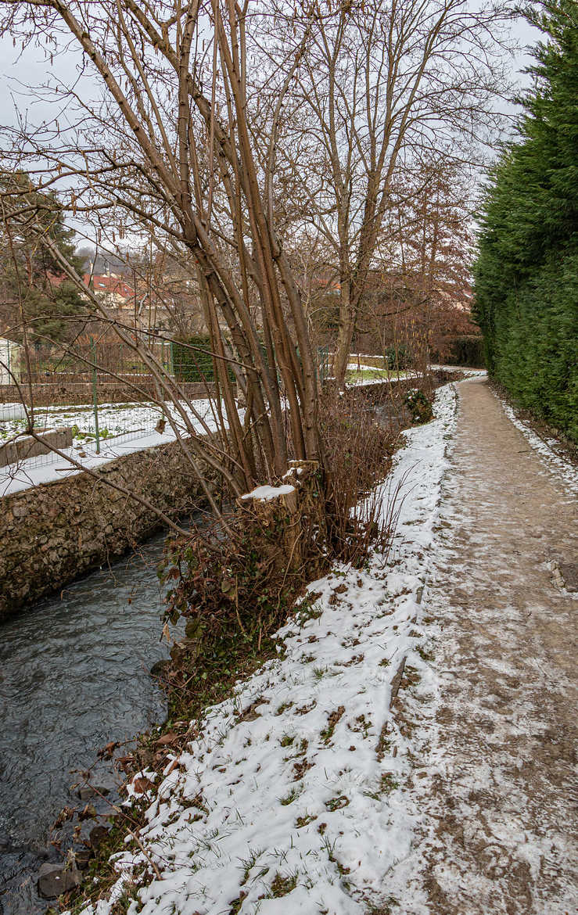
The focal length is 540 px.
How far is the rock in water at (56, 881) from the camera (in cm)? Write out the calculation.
Opposite edges: (37, 881), (81, 880)
Physical size: about 21.9 cm
Apparent size = sqrt((81 - 37)^2 + (881 - 880)^2) = 44 px
Distance = focal length * physical size / apparent size = 540 * 21.9 / 44 = 268.8 cm
